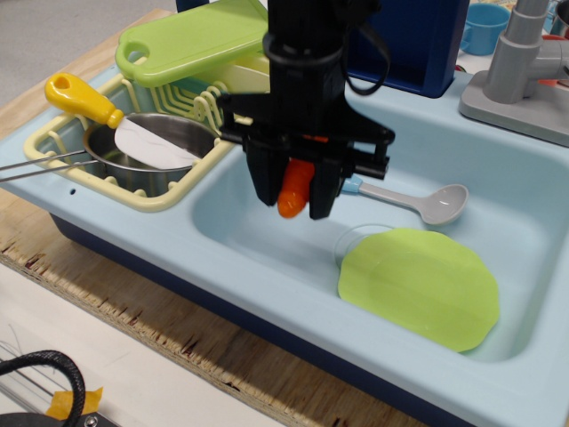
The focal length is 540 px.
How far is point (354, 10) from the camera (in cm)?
25.1
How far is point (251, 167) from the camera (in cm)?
32.1
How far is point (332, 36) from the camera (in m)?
0.261
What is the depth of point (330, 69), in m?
0.277
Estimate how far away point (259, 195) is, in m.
0.337
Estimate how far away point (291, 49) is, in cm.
26.1
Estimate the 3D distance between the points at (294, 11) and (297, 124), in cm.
6.3
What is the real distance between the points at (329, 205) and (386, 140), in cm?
5.6
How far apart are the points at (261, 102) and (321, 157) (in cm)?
4.7
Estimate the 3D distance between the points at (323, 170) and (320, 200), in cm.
2.4
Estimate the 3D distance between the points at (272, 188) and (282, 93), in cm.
7.4
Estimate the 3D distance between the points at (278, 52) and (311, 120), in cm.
4.2
